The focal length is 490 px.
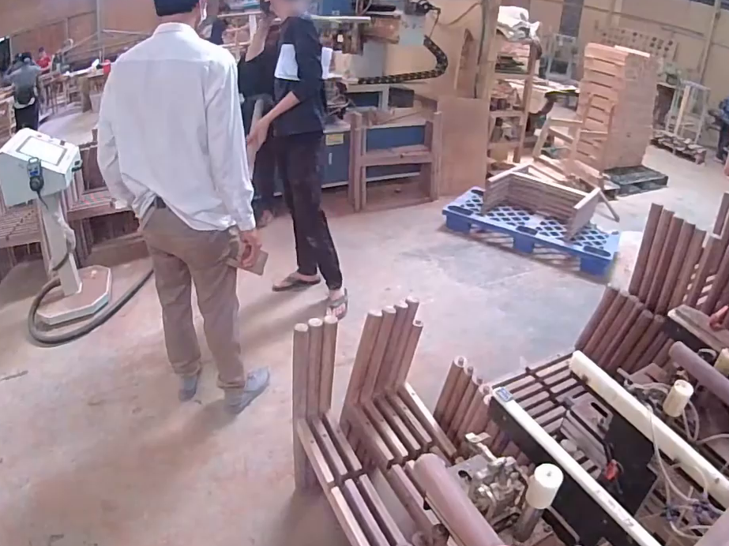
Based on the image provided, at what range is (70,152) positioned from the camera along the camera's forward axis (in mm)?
2202

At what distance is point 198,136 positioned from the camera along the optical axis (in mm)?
1327

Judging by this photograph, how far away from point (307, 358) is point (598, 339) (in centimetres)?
99.7

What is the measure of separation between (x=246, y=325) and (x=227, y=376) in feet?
1.894

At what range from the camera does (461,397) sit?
1266 mm

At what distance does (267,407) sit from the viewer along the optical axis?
6.231 ft

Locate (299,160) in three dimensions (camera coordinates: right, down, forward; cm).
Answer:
(-30.1, -50.6, 214.3)

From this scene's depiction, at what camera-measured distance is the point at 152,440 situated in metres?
1.733

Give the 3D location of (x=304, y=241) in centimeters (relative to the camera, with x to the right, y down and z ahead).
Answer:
(-30.2, -16.2, 244.8)

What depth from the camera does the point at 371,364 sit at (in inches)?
54.95

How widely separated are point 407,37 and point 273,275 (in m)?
2.082

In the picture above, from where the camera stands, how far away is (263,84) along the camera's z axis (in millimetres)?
2338

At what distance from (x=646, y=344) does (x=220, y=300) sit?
57.86 inches

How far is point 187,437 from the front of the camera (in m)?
1.737

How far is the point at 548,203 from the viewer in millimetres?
3129

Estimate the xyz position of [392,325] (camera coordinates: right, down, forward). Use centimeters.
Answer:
(7.8, 14.7, 136.7)

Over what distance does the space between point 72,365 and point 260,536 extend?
4.818 ft
